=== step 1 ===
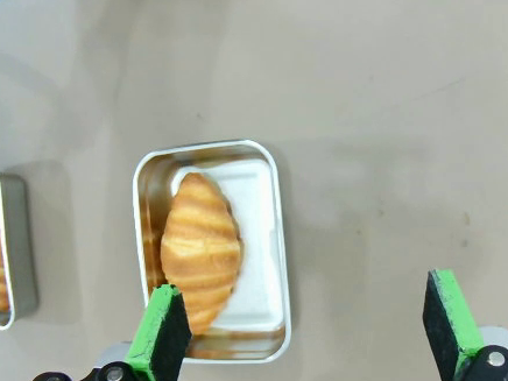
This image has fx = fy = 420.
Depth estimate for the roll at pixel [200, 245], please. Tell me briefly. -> Close to 13.9 inches.
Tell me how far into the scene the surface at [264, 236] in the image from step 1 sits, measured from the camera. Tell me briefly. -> 15.1 inches or so.
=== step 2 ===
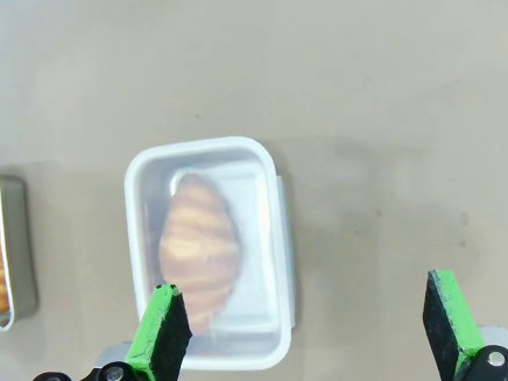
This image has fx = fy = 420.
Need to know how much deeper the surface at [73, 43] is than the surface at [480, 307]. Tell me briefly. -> The gap is 4.0 inches.
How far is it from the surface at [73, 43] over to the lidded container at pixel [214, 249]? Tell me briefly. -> 11.4 inches or so.
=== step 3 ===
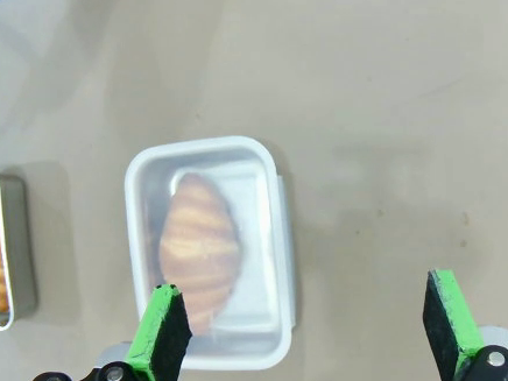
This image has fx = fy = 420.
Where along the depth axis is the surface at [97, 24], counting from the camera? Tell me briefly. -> It's roughly 17.0 inches from the lens.
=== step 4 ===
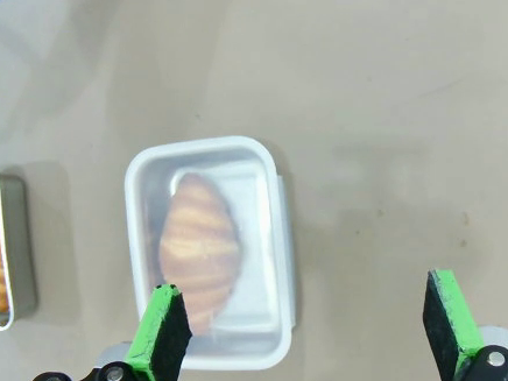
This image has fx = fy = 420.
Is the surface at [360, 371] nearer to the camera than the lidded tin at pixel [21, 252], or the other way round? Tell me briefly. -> The nearer one is the surface at [360, 371].
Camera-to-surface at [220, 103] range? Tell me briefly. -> 15.6 inches from the camera.
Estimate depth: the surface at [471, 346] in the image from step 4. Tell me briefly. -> Looks like 3.5 inches.
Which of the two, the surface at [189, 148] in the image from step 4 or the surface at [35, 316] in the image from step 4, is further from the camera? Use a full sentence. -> It would be the surface at [35, 316] in the image from step 4.
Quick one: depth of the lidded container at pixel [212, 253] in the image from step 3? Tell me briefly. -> It's 14.4 inches away.
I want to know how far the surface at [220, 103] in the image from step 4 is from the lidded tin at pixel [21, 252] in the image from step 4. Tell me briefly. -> approx 11.1 inches
